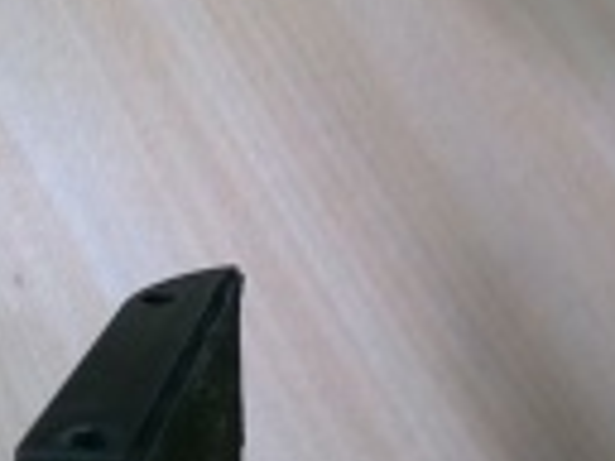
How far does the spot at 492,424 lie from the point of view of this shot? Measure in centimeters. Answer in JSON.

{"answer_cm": 15.9}

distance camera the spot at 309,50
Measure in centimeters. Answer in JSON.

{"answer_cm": 17.7}

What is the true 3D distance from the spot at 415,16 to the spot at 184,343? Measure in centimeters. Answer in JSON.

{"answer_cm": 10.0}

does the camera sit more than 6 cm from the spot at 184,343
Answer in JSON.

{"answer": true}

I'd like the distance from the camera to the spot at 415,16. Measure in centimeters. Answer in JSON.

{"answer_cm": 17.4}

